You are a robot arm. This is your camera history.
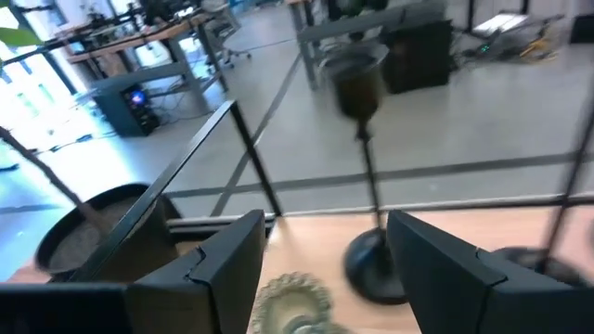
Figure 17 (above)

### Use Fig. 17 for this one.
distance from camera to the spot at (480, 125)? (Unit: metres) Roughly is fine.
1.8 metres

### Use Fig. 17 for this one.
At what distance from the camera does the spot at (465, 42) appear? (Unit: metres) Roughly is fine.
2.7 metres

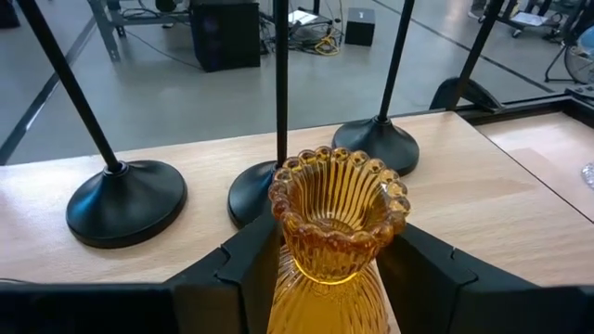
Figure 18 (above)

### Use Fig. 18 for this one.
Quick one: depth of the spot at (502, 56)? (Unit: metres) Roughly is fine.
2.8 metres

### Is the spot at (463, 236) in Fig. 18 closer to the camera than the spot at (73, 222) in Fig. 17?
yes

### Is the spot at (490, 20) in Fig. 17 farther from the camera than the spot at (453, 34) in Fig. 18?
no

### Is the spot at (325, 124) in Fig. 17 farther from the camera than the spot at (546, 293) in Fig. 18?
yes

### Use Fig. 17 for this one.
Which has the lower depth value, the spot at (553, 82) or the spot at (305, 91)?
the spot at (553, 82)

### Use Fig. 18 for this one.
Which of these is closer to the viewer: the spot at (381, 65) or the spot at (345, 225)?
the spot at (345, 225)

